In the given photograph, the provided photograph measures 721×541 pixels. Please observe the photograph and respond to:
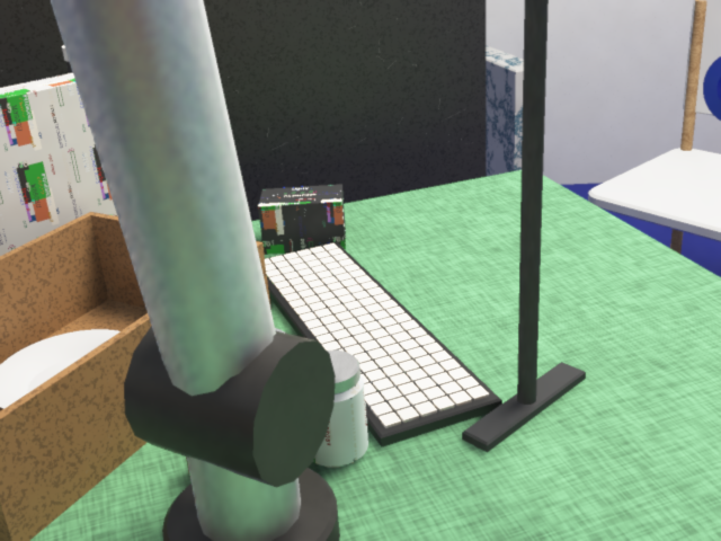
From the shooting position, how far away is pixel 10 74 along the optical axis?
51.68 inches

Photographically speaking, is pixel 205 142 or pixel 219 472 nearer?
pixel 205 142

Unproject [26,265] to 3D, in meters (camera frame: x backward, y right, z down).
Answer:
(-0.995, -0.382, -0.006)

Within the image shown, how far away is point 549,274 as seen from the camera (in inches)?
43.74

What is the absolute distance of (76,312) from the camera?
1074 millimetres

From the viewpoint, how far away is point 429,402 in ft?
2.768

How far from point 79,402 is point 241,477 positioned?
0.204 meters

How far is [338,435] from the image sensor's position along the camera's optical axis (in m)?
0.769

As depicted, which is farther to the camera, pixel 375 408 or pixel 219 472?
pixel 375 408

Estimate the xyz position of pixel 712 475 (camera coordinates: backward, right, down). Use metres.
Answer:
(-0.750, 0.303, 0.176)

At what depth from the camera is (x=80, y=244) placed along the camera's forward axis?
3.483 feet

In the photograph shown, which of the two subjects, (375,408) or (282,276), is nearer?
(375,408)

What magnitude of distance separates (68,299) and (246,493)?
51.8 centimetres

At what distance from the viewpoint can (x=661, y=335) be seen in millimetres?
961

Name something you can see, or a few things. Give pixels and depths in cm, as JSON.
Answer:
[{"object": "box", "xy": [301, 218], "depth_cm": 119.7}, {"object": "keyboard", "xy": [382, 340], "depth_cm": 95.5}]

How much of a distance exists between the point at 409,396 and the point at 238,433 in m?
0.305

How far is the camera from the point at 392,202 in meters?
1.369

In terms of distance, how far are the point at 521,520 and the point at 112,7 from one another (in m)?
0.504
